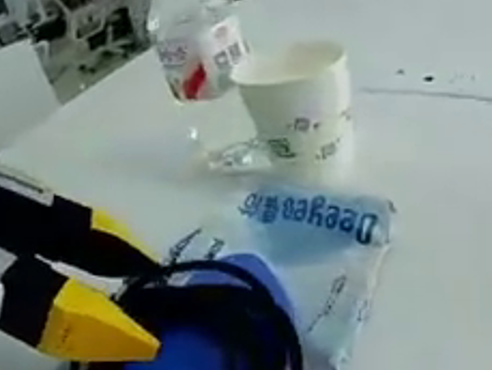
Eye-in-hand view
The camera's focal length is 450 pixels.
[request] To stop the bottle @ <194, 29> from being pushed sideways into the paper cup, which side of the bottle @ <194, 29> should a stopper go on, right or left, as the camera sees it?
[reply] right
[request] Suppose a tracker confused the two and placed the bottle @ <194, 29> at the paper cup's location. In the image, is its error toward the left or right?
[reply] right
